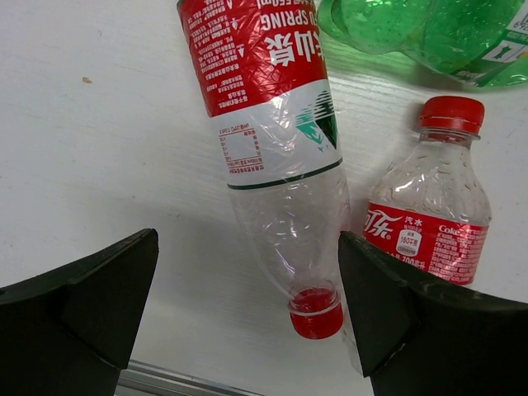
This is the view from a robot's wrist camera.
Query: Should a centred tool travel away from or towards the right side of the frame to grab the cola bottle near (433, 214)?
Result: Towards.
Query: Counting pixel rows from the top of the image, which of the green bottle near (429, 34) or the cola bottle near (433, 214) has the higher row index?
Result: The cola bottle.
